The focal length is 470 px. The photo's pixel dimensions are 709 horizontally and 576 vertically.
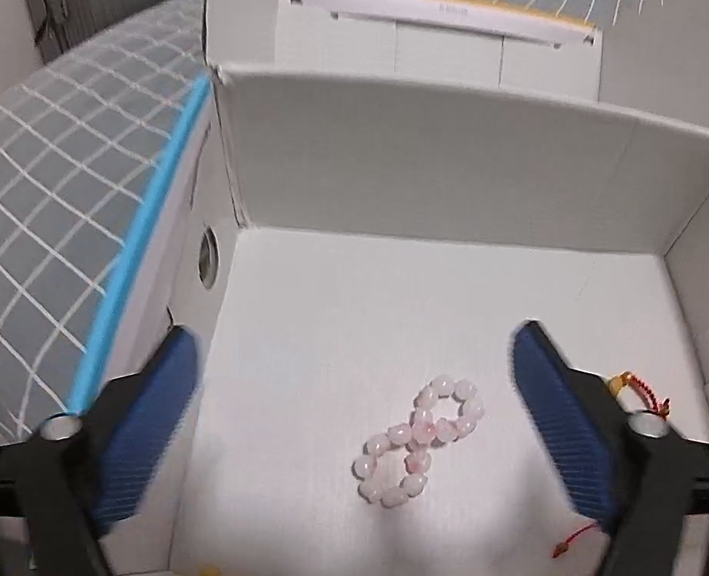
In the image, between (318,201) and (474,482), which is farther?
(318,201)

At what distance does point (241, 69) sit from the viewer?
0.21 metres

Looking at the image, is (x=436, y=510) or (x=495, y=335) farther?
(x=495, y=335)

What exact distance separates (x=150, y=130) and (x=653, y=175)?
1.292 feet

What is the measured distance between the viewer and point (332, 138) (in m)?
0.25

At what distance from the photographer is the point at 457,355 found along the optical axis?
0.880 feet

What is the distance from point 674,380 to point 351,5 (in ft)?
1.39

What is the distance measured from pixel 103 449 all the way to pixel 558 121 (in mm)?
250

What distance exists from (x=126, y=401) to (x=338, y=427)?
0.559ft

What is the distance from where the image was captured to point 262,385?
251mm

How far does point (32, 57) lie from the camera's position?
2.227 ft

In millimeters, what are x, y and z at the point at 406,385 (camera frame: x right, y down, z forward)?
(28, 54, 256)

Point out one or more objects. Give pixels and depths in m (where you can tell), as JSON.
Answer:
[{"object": "open white cardboard box", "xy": [511, 139], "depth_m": 0.241}, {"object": "pink bead bracelet", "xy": [419, 438]}, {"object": "gold bar", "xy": [638, 388], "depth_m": 0.253}]

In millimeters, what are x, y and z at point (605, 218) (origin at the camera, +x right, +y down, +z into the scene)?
(171, -42, 287)

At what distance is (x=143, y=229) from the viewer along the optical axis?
15.8cm

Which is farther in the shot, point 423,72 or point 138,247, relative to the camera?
point 423,72

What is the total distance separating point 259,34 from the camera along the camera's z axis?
0.33m

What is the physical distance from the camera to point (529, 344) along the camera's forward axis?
10.3 centimetres
